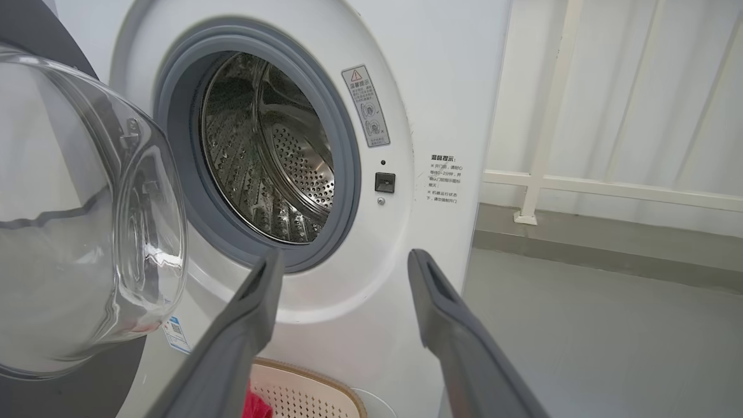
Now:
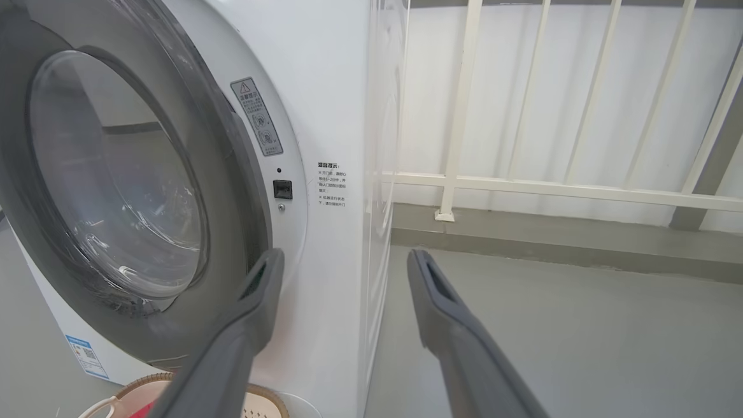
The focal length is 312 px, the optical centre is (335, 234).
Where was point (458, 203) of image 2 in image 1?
[541, 205]
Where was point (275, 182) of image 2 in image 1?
[377, 175]
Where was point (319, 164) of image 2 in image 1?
[433, 157]
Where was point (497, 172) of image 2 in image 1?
[589, 173]
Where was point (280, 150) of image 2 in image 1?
[387, 141]
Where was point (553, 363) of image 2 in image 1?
[653, 393]
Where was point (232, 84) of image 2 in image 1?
[343, 72]
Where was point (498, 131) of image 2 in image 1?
[595, 127]
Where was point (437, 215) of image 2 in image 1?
[516, 217]
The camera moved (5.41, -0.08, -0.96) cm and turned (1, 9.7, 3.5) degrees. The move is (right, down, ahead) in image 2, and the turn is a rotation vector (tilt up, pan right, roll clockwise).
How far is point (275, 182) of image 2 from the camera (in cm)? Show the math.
In image 1: (377, 175)
Lens distortion: small
Without the rotation = (377, 175) rotated by (-1, -9.7, -3.5) degrees = (320, 180)
Disparity in x = 320 - 275 = 45 px
Pixels from centre = 320 - 335 = -15 px
Depth = (focal length · move right - pixels from centre · move ahead) / disparity = (312 · 5.41 - (-15) · (-0.96)) / 45 = (1687.92 - 14.4) / 45 = 1673.52 / 45 = 37.2 cm
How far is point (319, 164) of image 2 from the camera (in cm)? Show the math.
In image 1: (433, 157)
Lens distortion: small
Without the rotation = (433, 157) rotated by (-1, -9.7, -3.5) degrees = (373, 161)
Disparity in x = 373 - 319 = 54 px
Pixels from centre = 373 - 335 = 38 px
Depth = (focal length · move right - pixels from centre · move ahead) / disparity = (312 · 5.41 - 38 · (-0.96)) / 54 = (1687.92 - (-36.48)) / 54 = 1724.4 / 54 = 31.9 cm
